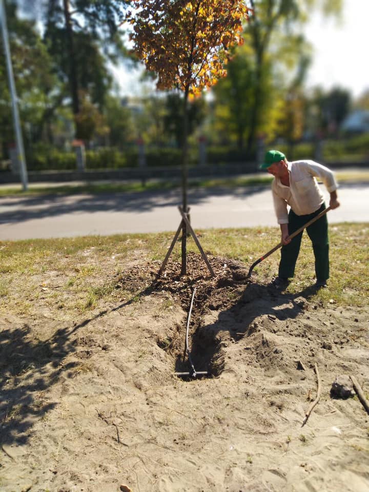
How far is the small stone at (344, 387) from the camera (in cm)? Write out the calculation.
Opposite edges: (329, 393), (355, 393)
True size: about 23.5 cm
Size in the image = 355 - 329 = 26 px
Focal length: about 390 px
Depth = focal length * true size / size in the image = 390 * 23.5 / 26 = 352.5 cm
